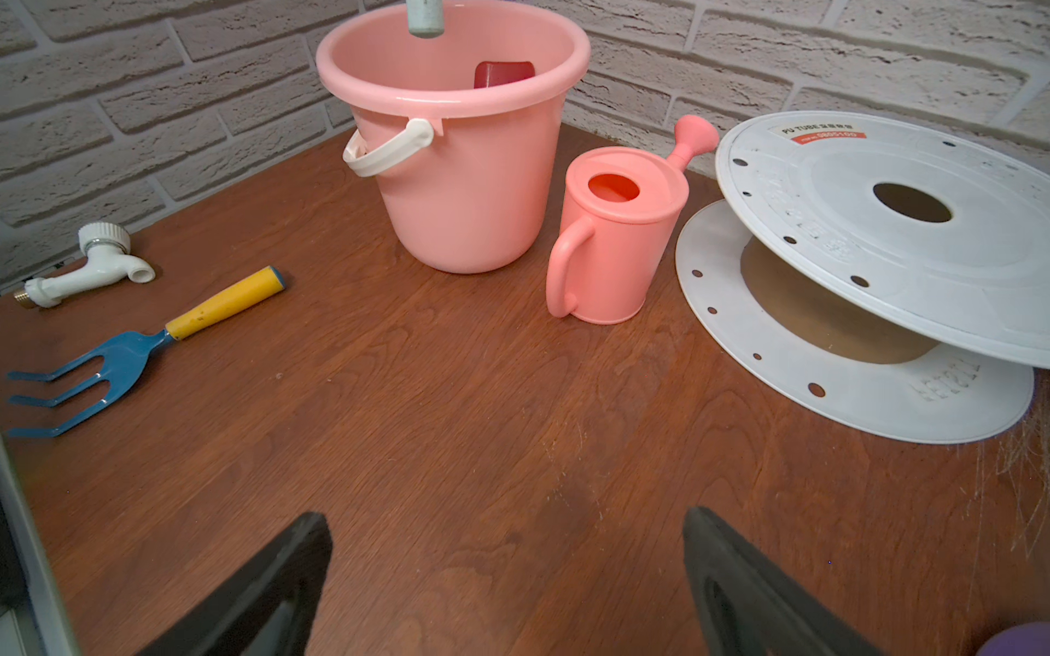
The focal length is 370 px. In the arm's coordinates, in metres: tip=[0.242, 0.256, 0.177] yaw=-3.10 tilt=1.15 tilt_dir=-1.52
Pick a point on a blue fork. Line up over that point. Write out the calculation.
Blue fork: at (126, 353)
Going straight down, the gripper lands at: (515, 598)
Gap right in the picture ~ -0.349 m
Gap up in the picture ~ 0.166 m
Picture right, in the arm's axes = (cos(yaw), sin(yaw)) = (cos(-3.10), sin(-3.10)) = (-0.999, -0.042)
Picture up, in the arm's axes = (-sin(yaw), cos(yaw)) = (0.042, -0.999)
Move = gap right * picture right + gap up * picture up = -0.349 * (-0.999, -0.042) + 0.166 * (0.042, -0.999) = (0.356, -0.151) m
New position = tip + move = (0.242, 0.256) + (0.356, -0.151) = (0.598, 0.105) m
Length of the move = sqrt(0.356**2 + (-0.151)**2) = 0.387 m
Lined up to begin with (within 0.02 m)? 0.387 >= 0.02, so no
